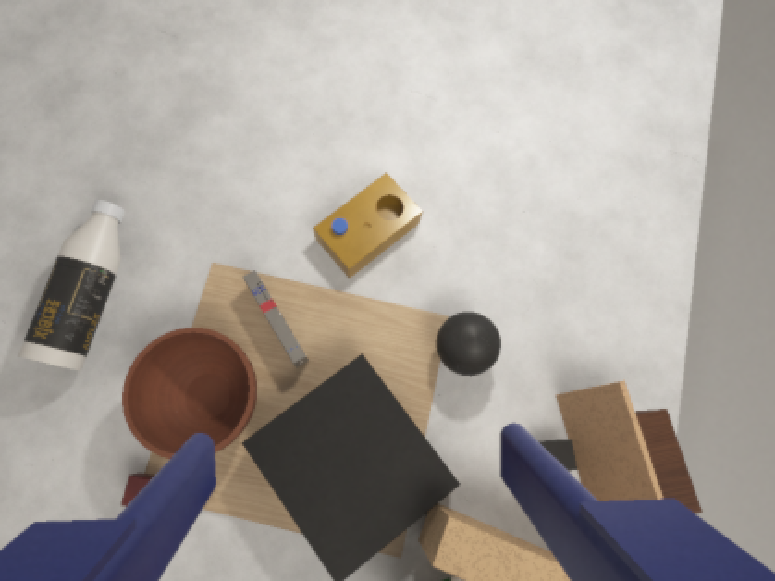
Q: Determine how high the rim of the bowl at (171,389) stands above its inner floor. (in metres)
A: 0.06
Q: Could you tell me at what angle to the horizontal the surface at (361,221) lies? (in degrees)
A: 2
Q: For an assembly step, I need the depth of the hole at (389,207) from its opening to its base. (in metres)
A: 0.02
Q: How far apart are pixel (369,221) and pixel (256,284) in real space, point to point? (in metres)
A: 0.13
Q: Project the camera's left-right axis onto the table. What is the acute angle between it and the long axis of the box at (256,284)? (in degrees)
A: 58
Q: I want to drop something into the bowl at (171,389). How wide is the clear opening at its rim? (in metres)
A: 0.11
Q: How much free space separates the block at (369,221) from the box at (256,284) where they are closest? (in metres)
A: 0.07
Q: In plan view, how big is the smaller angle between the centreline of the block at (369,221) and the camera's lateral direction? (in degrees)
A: 40
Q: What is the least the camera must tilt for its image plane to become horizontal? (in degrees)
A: 16
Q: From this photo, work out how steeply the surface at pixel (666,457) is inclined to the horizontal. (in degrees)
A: 0
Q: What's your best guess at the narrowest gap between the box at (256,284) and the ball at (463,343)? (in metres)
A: 0.13
